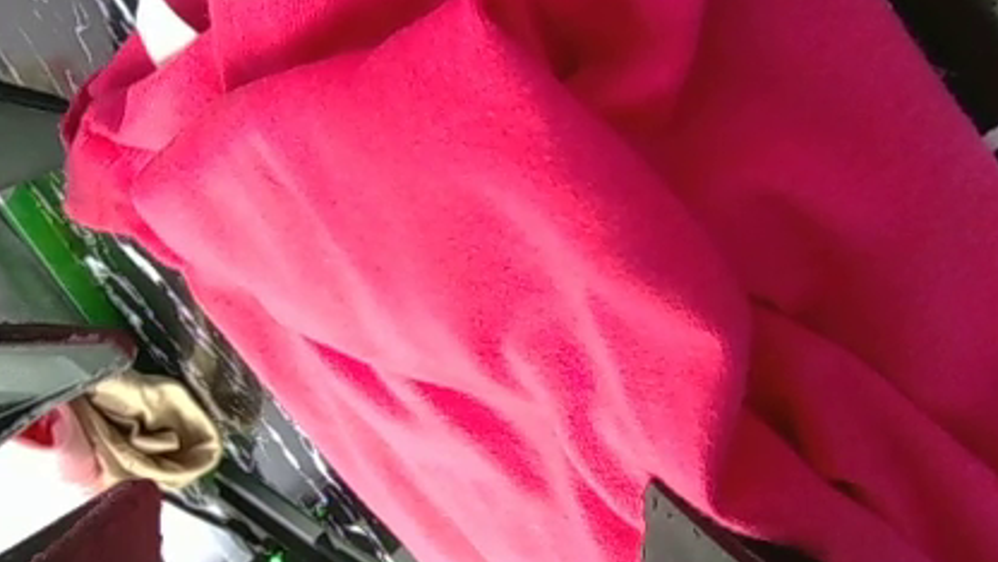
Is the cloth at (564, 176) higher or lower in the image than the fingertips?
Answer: higher
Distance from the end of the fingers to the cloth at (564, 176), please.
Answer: 6.5 centimeters
